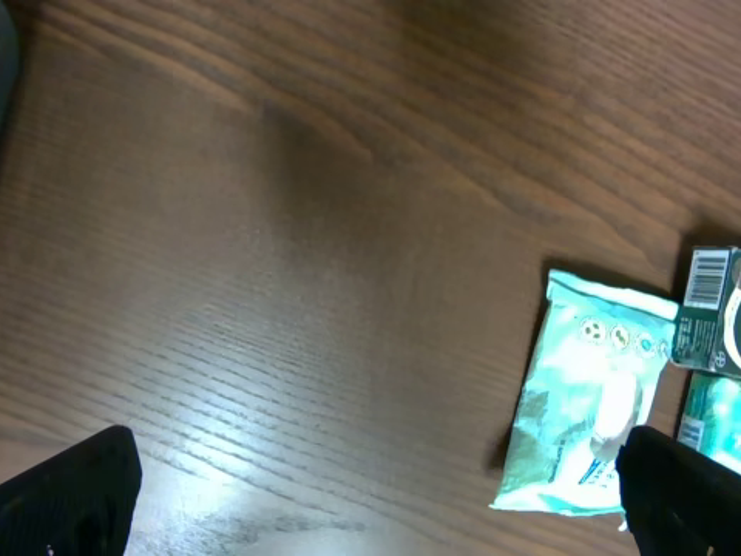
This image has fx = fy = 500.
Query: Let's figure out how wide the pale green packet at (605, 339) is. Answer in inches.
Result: 2.3 in
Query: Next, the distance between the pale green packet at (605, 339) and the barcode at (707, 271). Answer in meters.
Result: 0.071 m
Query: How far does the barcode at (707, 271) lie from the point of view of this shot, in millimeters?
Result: 260 mm
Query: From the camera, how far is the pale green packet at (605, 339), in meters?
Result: 0.245 m
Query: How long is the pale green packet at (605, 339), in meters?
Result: 0.117 m
